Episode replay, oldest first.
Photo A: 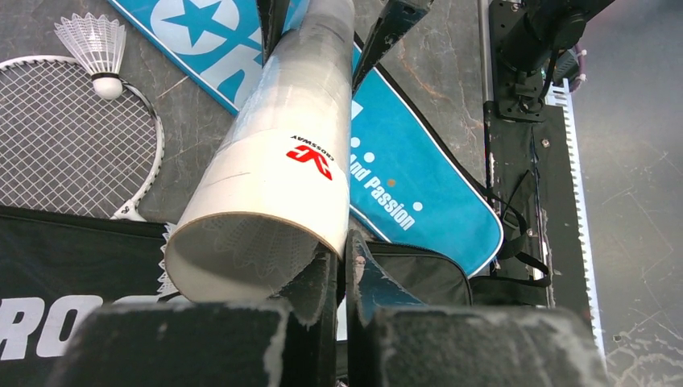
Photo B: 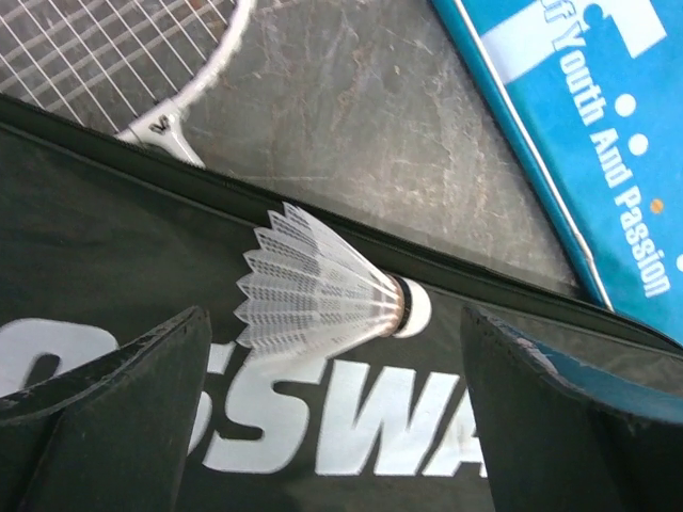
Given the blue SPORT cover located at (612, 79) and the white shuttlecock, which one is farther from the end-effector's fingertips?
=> The blue SPORT cover
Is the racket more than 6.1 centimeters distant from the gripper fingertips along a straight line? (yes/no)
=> Yes
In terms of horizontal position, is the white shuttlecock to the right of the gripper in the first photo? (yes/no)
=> No
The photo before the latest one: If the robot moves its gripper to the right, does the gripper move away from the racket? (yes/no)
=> Yes
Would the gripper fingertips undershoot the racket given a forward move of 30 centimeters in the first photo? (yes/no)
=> No
